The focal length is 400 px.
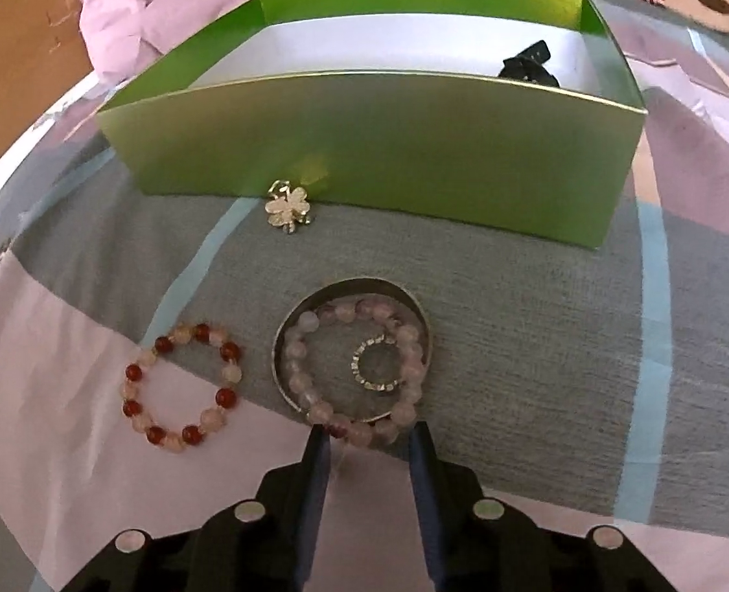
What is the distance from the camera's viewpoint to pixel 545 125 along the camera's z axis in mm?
116

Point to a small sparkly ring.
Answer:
[376, 363]

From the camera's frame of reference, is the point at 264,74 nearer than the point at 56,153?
Yes

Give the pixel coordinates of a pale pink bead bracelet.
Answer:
(340, 376)

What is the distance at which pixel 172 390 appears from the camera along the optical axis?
148 mm

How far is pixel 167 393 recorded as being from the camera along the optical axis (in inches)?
5.81

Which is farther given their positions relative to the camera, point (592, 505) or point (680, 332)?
point (680, 332)

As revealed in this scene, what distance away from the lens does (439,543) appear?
66mm

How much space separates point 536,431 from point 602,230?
0.087 m

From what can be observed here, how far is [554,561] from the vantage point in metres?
0.058

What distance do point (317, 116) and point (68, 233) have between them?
219 millimetres

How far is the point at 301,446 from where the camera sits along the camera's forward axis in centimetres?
12.8

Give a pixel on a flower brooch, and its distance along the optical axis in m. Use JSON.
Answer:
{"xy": [289, 208], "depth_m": 0.183}

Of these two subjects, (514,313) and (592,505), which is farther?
(514,313)

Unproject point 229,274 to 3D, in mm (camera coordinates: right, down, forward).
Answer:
(-63, -11, 178)

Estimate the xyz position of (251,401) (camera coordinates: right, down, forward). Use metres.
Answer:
(-0.042, 0.038, 0.141)

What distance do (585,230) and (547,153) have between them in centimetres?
4.1

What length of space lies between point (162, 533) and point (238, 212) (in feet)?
0.518

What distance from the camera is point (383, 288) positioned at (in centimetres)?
15.5

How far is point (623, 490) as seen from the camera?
9.9 cm

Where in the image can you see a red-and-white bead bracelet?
(181, 383)
